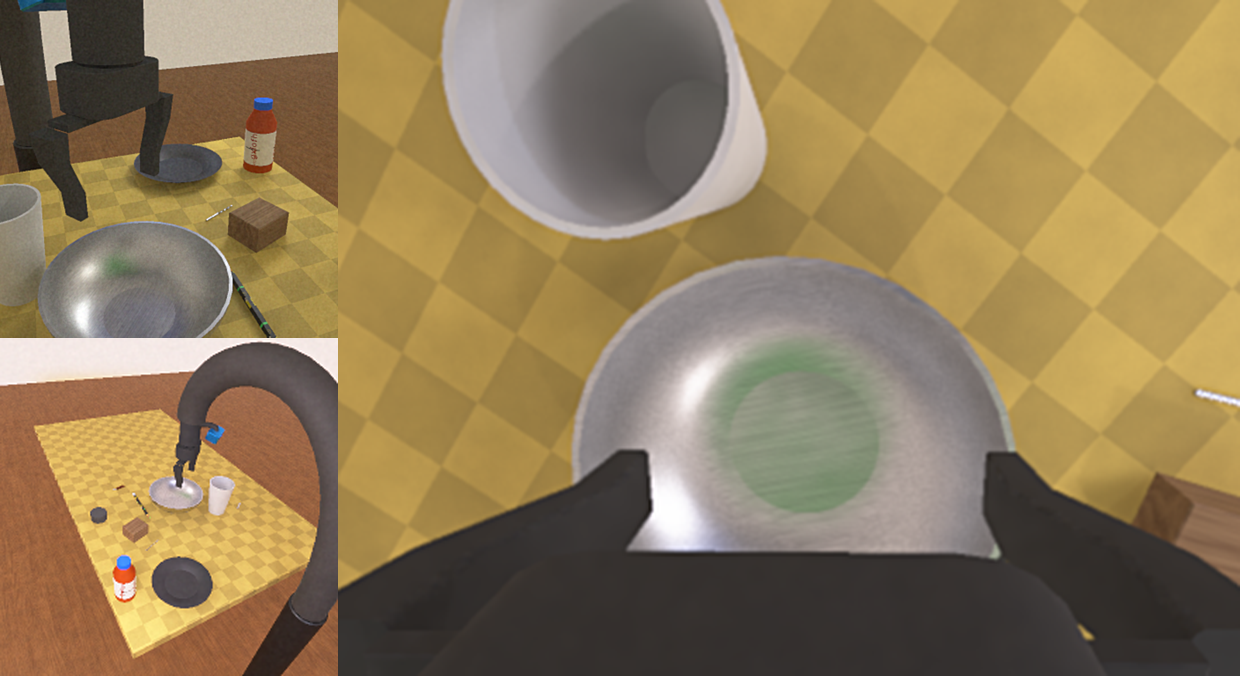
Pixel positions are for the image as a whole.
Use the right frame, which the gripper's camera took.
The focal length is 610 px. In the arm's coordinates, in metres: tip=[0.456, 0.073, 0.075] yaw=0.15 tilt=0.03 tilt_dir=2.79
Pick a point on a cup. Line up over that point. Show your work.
Cup: at (598, 75)
Spot straight below the gripper: (839, 380)
Error right in the picture ≈ -0.083 m
Error up in the picture ≈ 0.122 m
Picture right, in the arm's axes = (cos(yaw), sin(yaw)) = (cos(0.15), sin(0.15)) = (0.989, 0.149)
Picture up, in the arm's axes = (-sin(yaw), cos(yaw)) = (-0.149, 0.989)
Move = error right * picture right + error up * picture up = -0.083 * (0.989, 0.149) + 0.122 * (-0.149, 0.989) = (-0.100, 0.108) m
Target = tip + move = (0.456, 0.073) + (-0.100, 0.108) = (0.356, 0.181) m
Length of the move = sqrt((-0.100)^2 + 0.108^2) = 0.147 m
Lined up before the move (within 0.02 m)? 0.147 >= 0.02, so no
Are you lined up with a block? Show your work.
Block: at (1228, 536)
Spot straight below the gripper: (839, 380)
Error right in the picture ≈ 0.171 m
Error up in the picture ≈ -0.060 m
Picture right, in the arm's axes = (cos(yaw), sin(yaw)) = (cos(0.15), sin(0.15)) = (0.989, 0.149)
Picture up, in the arm's axes = (-sin(yaw), cos(yaw)) = (-0.149, 0.989)
Move = error right * picture right + error up * picture up = 0.171 * (0.989, 0.149) + (-0.060) * (-0.149, 0.989) = (0.178, -0.034) m
Target = tip + move = (0.456, 0.073) + (0.178, -0.034) = (0.634, 0.039) m
Length of the move = sqrt(0.178^2 + (-0.034)^2) = 0.181 m
Lined up (within 0.02 m)? 0.181 >= 0.02, so no
